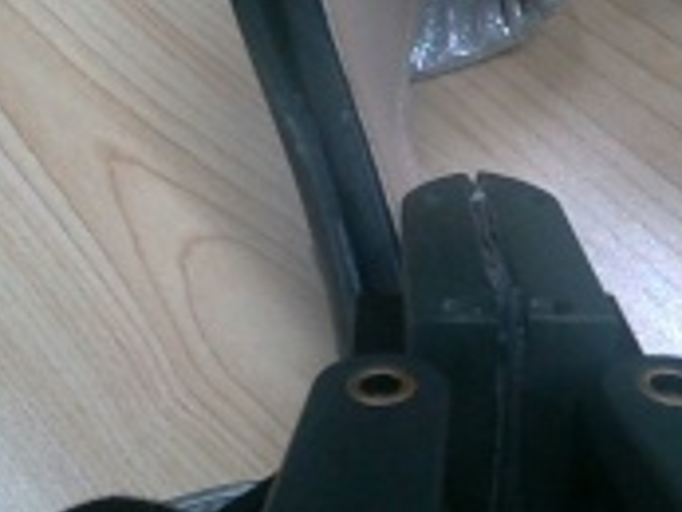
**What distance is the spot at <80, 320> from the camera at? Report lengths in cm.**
18.0 cm

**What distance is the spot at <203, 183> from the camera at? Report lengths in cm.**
18.5 cm

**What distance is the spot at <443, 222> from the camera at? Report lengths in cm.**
10.2 cm

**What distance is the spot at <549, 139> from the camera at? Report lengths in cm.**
17.6 cm

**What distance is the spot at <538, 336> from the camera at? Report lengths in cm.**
7.9 cm

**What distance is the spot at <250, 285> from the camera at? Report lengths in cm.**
17.6 cm

